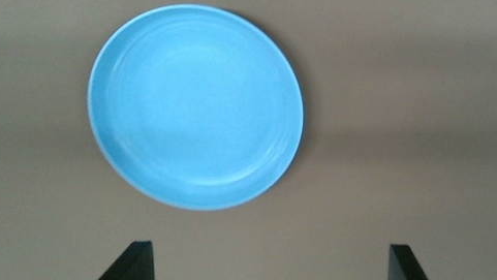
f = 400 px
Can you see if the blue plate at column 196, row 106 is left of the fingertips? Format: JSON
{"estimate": true}
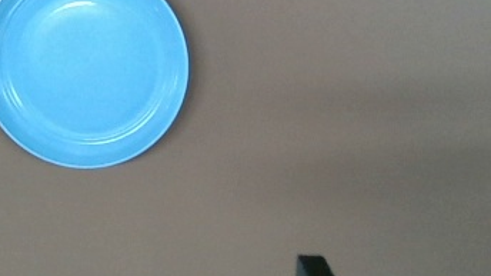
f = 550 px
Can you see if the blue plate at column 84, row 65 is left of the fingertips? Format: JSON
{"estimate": true}
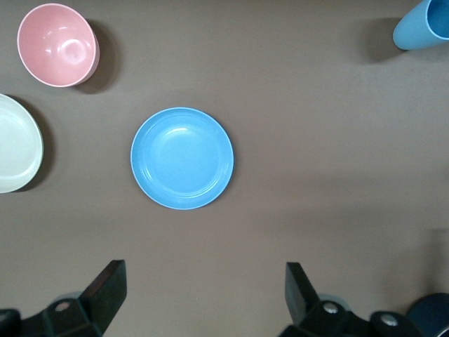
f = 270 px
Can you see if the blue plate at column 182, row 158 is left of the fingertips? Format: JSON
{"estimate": true}
